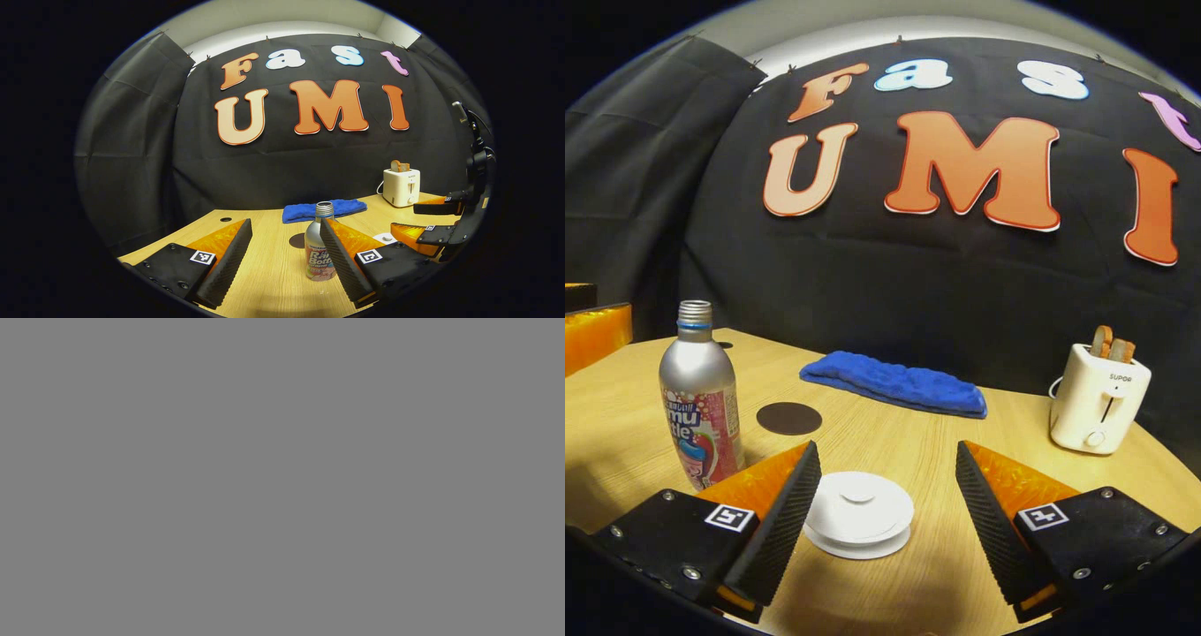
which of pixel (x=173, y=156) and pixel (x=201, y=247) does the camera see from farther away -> pixel (x=173, y=156)
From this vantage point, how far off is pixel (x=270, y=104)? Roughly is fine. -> 63 centimetres
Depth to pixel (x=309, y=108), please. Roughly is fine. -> 60 centimetres
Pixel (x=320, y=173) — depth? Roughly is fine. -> 62 centimetres
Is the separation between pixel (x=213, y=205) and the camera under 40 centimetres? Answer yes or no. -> no
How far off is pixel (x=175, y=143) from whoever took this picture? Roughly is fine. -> 67 centimetres
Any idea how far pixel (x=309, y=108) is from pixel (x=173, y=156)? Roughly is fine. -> 82 centimetres
